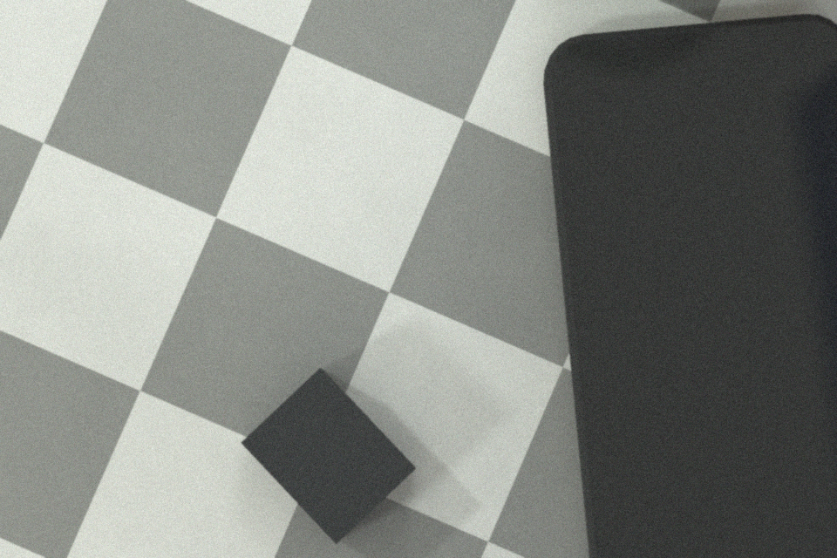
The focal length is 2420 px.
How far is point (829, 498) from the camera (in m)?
0.58
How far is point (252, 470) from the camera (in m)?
0.59
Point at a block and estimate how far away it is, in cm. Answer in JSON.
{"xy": [328, 455], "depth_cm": 56.8}
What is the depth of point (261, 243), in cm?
58.9
